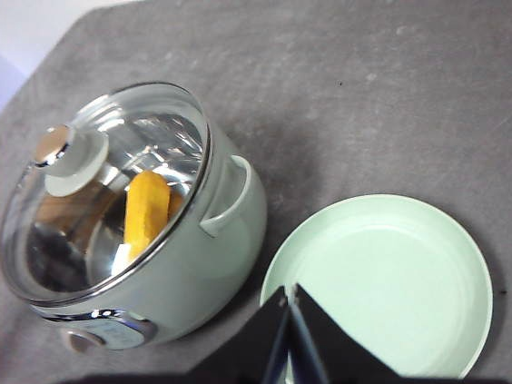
Distance, please: fingertips to the plate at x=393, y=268.
1: 0.548 m
2: 0.263 m
-> 2
what sideways move puts the gripper in line with the shiny steel pot bowl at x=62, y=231?
1: left: 0.238 m
2: right: 0.238 m
-> 1
Report the distance the shiny steel pot bowl lies ahead of the fingertips along the gripper's heading.
1: 0.281 m
2: 0.503 m
-> 1
L/R offset to the lid at x=84, y=220 from the tips?
1: right: 0.228 m
2: left: 0.228 m
-> 2
What's the approach distance from the fingertips to the lid at x=84, y=220?
1: 0.178 m
2: 0.310 m
-> 2
